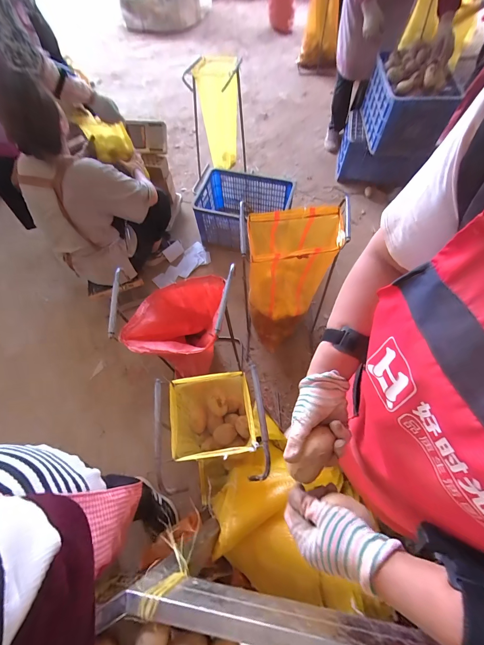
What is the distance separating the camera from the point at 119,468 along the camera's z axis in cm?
116.2

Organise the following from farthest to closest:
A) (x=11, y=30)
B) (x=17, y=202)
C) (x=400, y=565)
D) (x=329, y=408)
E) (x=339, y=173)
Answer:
(x=339, y=173) → (x=17, y=202) → (x=11, y=30) → (x=329, y=408) → (x=400, y=565)

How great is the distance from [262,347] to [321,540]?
110.0 centimetres

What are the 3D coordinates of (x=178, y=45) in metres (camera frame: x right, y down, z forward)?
(-0.446, -1.933, 1.915)

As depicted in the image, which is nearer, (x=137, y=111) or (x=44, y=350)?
(x=44, y=350)

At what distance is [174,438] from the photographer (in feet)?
2.086

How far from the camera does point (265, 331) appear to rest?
1362 mm

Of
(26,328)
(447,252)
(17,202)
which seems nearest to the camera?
(447,252)

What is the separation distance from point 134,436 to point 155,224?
1.065 m

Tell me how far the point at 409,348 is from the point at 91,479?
594 mm

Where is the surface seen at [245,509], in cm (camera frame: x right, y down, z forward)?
(0.9, 54.4, 79.8)

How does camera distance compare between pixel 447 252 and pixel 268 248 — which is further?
pixel 268 248

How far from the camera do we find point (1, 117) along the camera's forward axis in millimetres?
815

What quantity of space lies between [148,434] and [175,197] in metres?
1.282

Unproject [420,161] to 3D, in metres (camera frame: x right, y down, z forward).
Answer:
(1.079, -0.974, 1.663)

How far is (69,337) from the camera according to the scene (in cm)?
140.3

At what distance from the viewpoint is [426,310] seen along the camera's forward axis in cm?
23.4

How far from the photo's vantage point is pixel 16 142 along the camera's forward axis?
84.4 centimetres

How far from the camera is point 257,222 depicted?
2.901 feet

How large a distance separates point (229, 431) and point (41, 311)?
127.2cm

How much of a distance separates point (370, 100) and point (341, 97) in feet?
1.037

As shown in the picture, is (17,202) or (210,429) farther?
(17,202)

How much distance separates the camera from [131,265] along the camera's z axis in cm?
128.6
